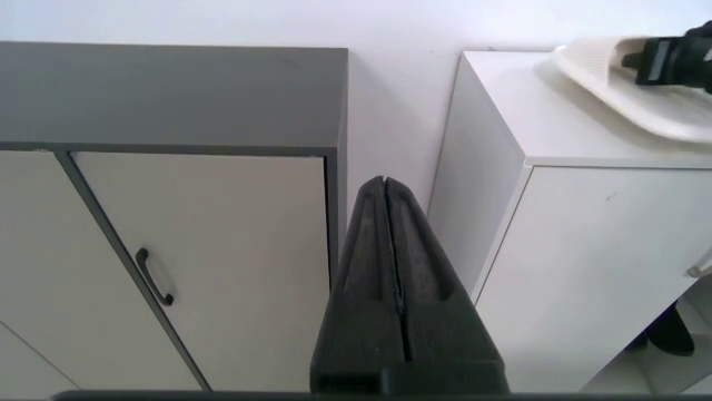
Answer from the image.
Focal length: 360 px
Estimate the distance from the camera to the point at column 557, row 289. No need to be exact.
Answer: Roughly 428 millimetres.
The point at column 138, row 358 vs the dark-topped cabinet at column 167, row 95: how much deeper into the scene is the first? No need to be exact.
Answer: Roughly 202 millimetres.
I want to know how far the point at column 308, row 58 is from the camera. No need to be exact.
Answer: Around 480 millimetres.
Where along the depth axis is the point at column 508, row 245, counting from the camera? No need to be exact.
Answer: The point at column 508, row 245 sits about 379 millimetres away.
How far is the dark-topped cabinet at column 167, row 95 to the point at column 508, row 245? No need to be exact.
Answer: Best guess: 387 millimetres.
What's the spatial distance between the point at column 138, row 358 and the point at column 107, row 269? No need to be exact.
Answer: I'd say 241 millimetres.
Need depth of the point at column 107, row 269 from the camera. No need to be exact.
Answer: Around 430 millimetres.
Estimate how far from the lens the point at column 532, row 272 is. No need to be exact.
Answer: Somewhere near 408 millimetres.
